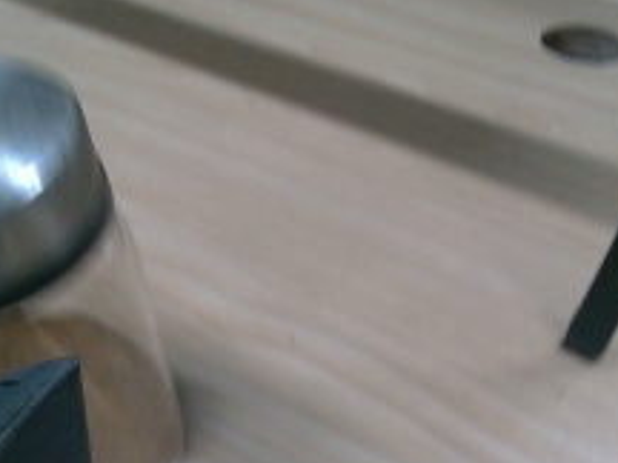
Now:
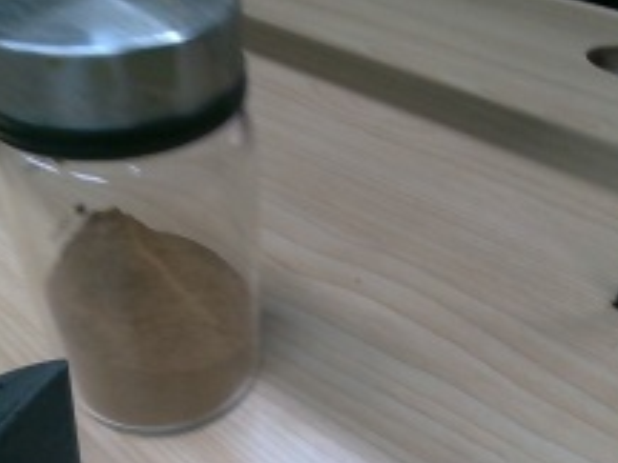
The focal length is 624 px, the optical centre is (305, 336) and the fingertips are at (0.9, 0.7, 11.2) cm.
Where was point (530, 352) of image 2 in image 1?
[472, 412]
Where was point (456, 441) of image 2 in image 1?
out of view
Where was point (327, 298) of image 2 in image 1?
[257, 362]
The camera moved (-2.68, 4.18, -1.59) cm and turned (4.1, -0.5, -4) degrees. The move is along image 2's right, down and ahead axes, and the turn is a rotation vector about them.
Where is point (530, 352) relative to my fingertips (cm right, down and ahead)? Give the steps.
Match in image 1: (472, 412)
Lens distortion: small
Without the rotation = (472, 412) rotated by (-4.1, 0.5, 4) degrees = (473, 470)
Shift in y = 470 - 352 = 118 px
Pixels from centre = 470 - 336 = 134 px
Depth = (focal length * move down - pixels from centre * move ahead) / shift = (624 * 4.18 - 134 * (-1.59)) / 118 = (2608.32 - (-213.06)) / 118 = 2821.38 / 118 = 23.9 cm
Right of the camera = (x - centre x) * depth / focal length = (530 - 305) * 23.9 / 624 = 8.6 cm
Down from the camera = (y - centre y) * depth / focal length = (352 - 336) * 23.9 / 624 = 0.6 cm
Offset = (right, down, depth) - fingertips = (8.6, 0.6, 23.9) - (0.9, 0.7, 11.2) = (7.7, -0.1, 12.7) cm
Between the fingers? no
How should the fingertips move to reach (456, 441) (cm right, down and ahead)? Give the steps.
Match in image 1: out of view, so can't triangulate
Estimated depth ≈ 21.1 cm
Right of the camera = (x - centre x) * depth / focal length = (456 - 305) * 21.1 / 624 = 5.1 cm
Down from the camera = (y - centre y) * depth / focal length = (441 - 336) * 21.1 / 624 = 3.6 cm
Offset = (right, down, depth) - fingertips = (5.1, 3.6, 21.1) - (0.9, 0.7, 11.2) = (4.2, 2.9, 9.9) cm
Between the fingers? no
